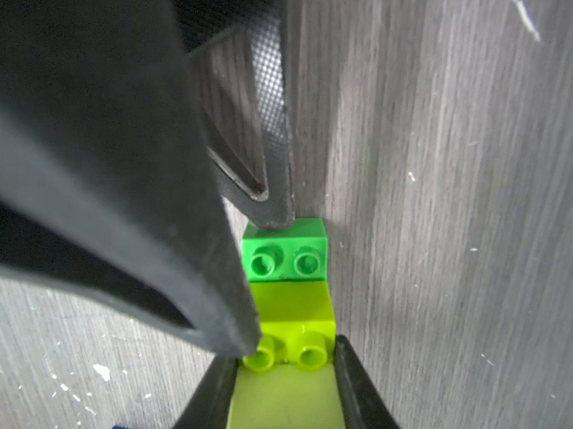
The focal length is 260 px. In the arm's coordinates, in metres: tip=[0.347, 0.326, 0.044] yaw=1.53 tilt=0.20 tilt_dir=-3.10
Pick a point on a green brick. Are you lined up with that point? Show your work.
Green brick: pixel (281, 255)
Going straight down, the gripper lands at: (298, 347)
Offset right in the picture ~ -0.006 m
Offset up in the picture ~ 0.030 m
Picture right, in the arm's axes = (cos(yaw), sin(yaw)) = (cos(1.53), sin(1.53)) = (0.041, 0.999)
Picture up, in the arm's axes = (-sin(yaw), cos(yaw)) = (-0.999, 0.041)
Move = offset right * picture right + offset up * picture up = -0.006 * (0.041, 0.999) + 0.030 * (-0.999, 0.041) = (-0.030, -0.005) m
Target = tip + move = (0.347, 0.326) + (-0.030, -0.005) = (0.317, 0.321) m
Length of the move = sqrt((-0.030)**2 + (-0.005)**2) = 0.030 m
Lined up (within 0.02 m)? 0.030 >= 0.02, so no
